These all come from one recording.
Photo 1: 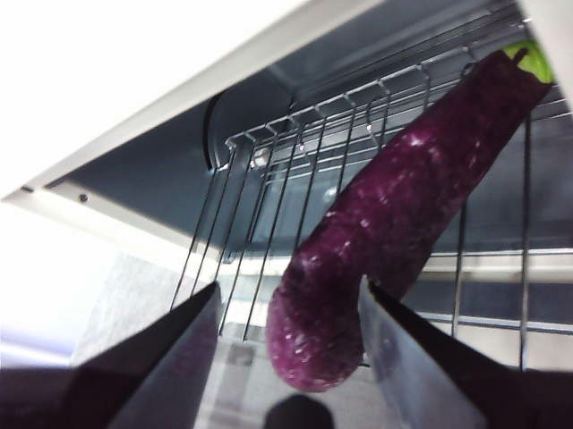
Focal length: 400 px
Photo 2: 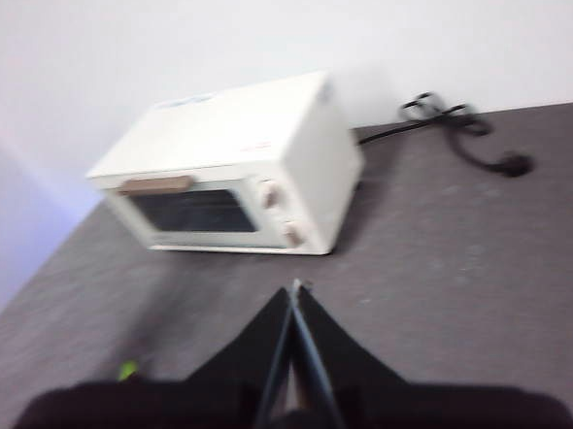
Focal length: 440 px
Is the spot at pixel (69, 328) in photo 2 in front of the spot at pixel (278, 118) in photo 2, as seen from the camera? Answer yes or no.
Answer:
no
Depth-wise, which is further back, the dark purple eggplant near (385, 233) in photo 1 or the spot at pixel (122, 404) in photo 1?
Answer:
The dark purple eggplant near (385, 233) in photo 1 is the more distant one.
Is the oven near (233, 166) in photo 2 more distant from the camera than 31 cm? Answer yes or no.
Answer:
yes
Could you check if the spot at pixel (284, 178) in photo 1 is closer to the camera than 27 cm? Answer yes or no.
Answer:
no
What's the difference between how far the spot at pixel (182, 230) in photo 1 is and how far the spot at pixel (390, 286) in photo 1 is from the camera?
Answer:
Depth difference is 17.4 cm.
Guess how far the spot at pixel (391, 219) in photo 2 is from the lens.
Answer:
About 65.2 cm from the camera.
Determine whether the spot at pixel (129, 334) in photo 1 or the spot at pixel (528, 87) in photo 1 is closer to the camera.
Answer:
The spot at pixel (528, 87) in photo 1.
